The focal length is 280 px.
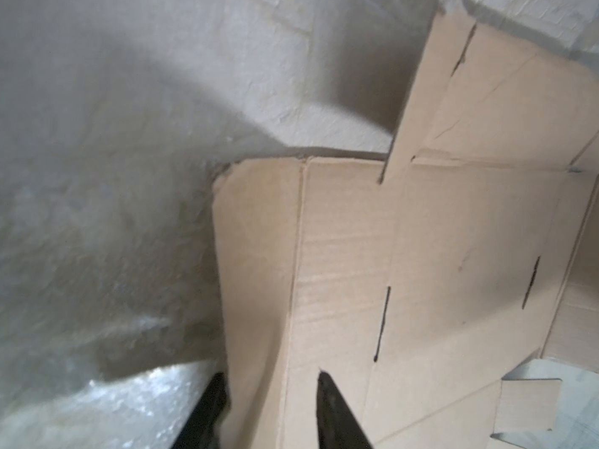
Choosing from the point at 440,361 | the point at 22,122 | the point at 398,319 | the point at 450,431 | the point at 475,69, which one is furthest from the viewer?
the point at 450,431

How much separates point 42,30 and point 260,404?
0.127 m

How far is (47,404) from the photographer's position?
77 millimetres

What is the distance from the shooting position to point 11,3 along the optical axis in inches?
2.19

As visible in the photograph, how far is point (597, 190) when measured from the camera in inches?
9.18

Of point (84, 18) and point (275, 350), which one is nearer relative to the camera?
point (84, 18)

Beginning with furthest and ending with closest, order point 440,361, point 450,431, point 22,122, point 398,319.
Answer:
point 450,431, point 440,361, point 398,319, point 22,122

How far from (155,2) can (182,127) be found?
0.028 metres

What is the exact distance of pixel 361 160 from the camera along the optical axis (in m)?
0.110

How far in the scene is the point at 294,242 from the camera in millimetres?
104

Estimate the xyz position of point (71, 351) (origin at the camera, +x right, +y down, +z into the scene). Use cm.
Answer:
(-6.8, 3.6, 7.7)

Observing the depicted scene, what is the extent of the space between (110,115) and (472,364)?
24.1cm

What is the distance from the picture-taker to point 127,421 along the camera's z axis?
91 mm

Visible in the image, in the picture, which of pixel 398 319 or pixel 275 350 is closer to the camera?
pixel 275 350

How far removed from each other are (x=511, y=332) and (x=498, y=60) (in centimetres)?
18.9

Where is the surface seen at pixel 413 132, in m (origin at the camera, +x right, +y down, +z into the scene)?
(0.042, -0.032, 0.111)

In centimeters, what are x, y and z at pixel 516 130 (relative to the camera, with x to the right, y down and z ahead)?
(10.0, -4.1, 14.3)

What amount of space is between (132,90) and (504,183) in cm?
17.9

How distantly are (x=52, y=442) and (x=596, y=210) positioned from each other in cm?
34.4

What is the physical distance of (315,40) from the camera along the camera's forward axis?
0.305 feet

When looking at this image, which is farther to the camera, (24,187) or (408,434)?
(408,434)

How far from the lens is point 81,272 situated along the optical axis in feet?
0.244

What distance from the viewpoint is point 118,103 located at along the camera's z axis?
2.75 inches
